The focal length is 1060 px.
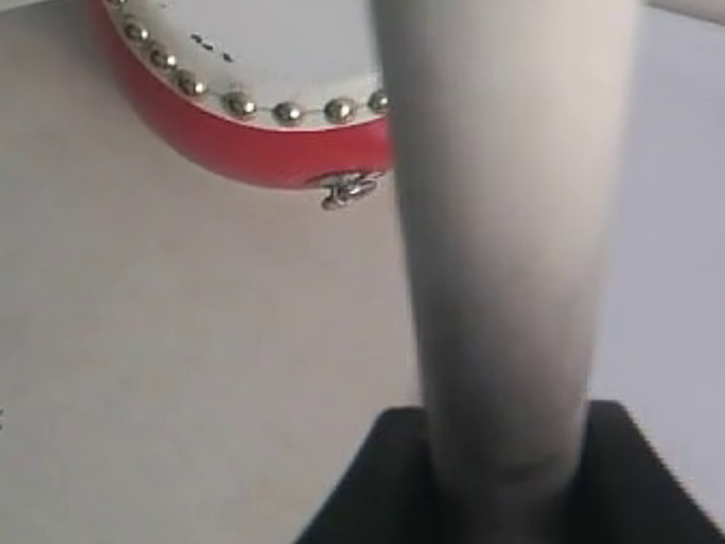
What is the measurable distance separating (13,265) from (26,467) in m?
0.071

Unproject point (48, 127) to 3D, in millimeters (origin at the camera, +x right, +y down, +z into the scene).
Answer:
(-115, -54, 408)

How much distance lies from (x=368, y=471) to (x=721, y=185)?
1.175ft

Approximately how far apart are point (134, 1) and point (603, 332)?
217 millimetres

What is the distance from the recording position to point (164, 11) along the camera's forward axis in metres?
0.307

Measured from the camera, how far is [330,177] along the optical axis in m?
0.349

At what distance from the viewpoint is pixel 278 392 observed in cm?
40.3

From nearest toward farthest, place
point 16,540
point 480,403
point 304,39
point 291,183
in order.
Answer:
point 480,403
point 304,39
point 291,183
point 16,540

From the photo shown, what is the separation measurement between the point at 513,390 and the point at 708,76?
1.241ft

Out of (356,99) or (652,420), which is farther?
(652,420)

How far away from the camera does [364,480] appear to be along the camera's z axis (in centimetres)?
10.0

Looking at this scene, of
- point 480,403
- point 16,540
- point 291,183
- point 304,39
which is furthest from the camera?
point 16,540

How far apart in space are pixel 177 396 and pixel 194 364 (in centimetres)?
1.3

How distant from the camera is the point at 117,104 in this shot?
0.411 meters

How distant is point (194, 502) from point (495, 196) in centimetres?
34.7

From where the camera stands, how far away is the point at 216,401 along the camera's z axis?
15.80 inches

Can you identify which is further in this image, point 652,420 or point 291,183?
point 652,420

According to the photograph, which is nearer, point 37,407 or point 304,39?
point 304,39

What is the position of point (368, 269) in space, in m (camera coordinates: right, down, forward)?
(0.003, -0.001, 0.411)

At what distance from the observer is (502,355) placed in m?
0.082

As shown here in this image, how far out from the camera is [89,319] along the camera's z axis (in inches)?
15.81

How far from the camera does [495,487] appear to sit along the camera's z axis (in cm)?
9.9

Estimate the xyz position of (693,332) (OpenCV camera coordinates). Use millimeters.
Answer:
(132, 25, 416)
